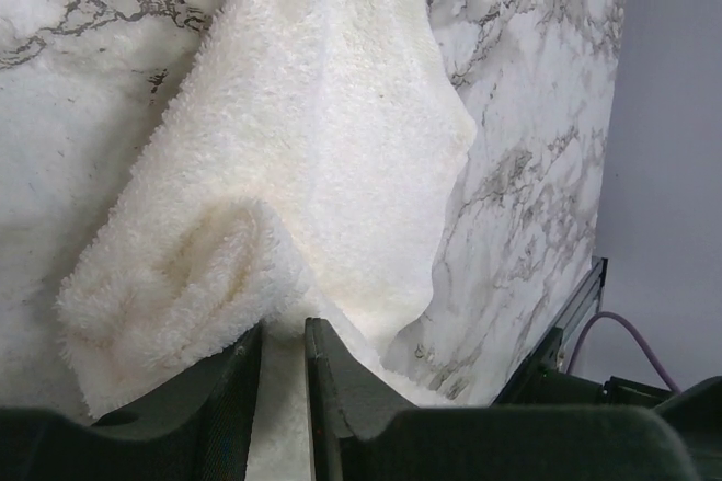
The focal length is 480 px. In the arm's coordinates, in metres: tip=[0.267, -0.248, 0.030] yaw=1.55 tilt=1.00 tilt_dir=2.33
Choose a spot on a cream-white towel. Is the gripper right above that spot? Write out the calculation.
Cream-white towel: pixel (274, 227)
Where the gripper would land: (280, 327)
Error right in the picture ~ -0.010 m
Error up in the picture ~ 0.034 m
Picture right, in the arm's axes = (cos(yaw), sin(yaw)) = (cos(1.55), sin(1.55)) = (0.021, 1.000)
Picture up, in the arm's axes = (-sin(yaw), cos(yaw)) = (-1.000, 0.021)
Move = error right * picture right + error up * picture up = -0.010 * (0.021, 1.000) + 0.034 * (-1.000, 0.021) = (-0.034, -0.009) m
Target = tip + move = (0.267, -0.248) + (-0.034, -0.009) = (0.233, -0.257) m
Distance to move = sqrt((-0.034)**2 + (-0.009)**2) = 0.035 m
Lined up (within 0.02 m)? 0.035 >= 0.02, so no
